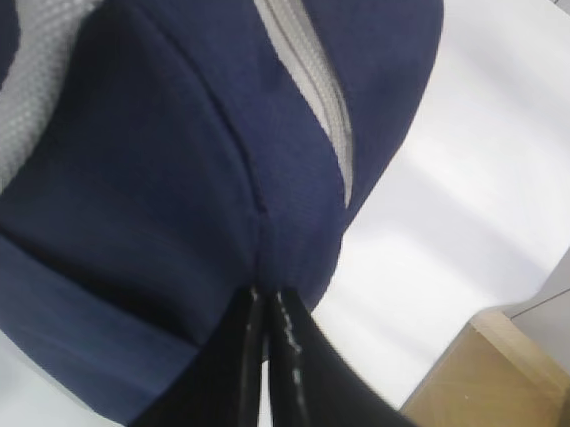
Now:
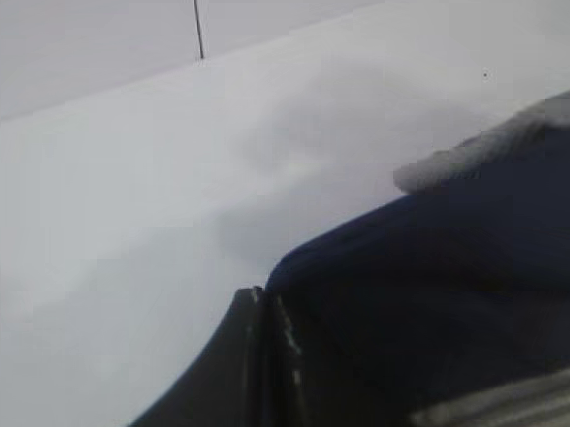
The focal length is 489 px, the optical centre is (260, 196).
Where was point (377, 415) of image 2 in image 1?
on the gripper
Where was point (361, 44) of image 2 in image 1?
out of view
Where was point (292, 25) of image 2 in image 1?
out of view
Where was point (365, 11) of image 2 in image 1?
out of view
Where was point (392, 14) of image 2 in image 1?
out of view
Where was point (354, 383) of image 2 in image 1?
on the gripper
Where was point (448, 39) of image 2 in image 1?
out of view
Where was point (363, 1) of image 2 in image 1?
out of view
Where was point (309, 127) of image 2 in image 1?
out of view
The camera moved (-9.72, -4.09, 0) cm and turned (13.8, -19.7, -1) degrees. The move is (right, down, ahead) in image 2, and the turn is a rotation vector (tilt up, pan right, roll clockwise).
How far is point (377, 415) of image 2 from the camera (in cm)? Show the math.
Match in image 1: it moves with the camera, so can't triangulate
Estimated depth ≈ 6.8 cm
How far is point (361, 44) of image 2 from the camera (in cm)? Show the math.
Match in image 1: out of view, so can't triangulate
Estimated depth ≈ 45.9 cm
